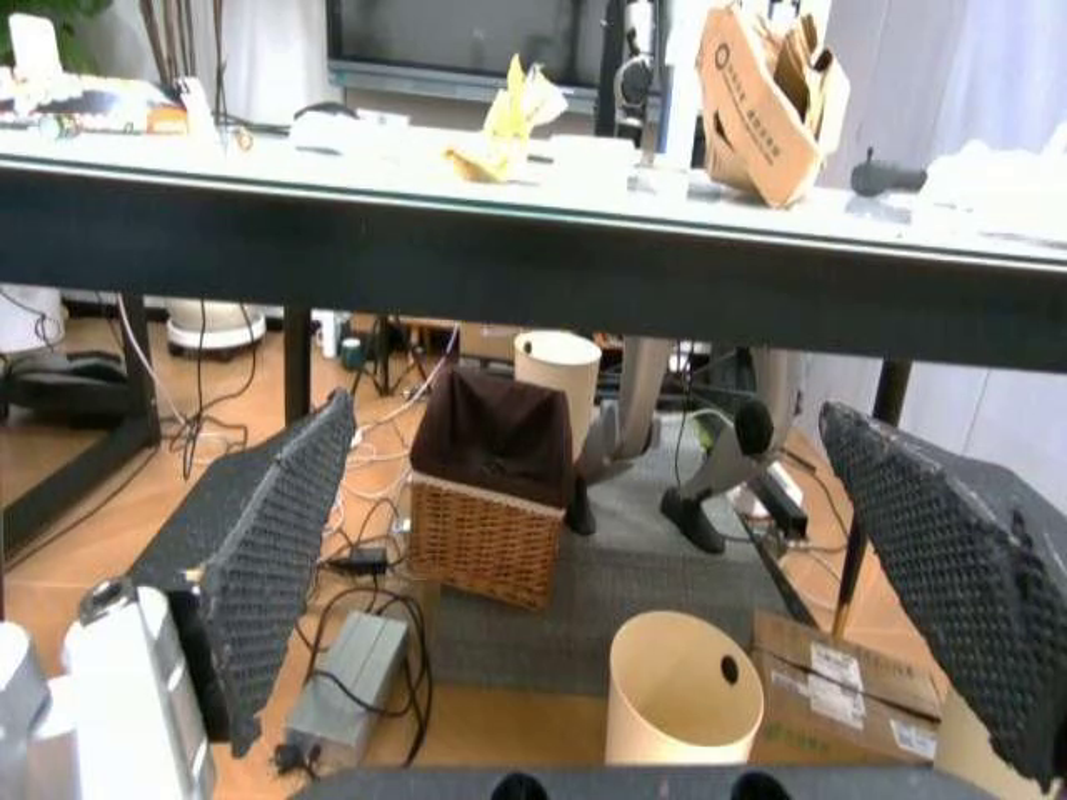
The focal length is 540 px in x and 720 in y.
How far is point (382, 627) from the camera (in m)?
1.14
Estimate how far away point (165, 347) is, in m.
2.40
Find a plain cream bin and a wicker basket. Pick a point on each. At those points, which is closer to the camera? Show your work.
Plain cream bin: pixel (687, 692), depth ~ 91.1 cm
Wicker basket: pixel (487, 542), depth ~ 108.2 cm
Comparison: 91.1 < 108.2
Closer: plain cream bin
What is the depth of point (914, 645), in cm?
129.2
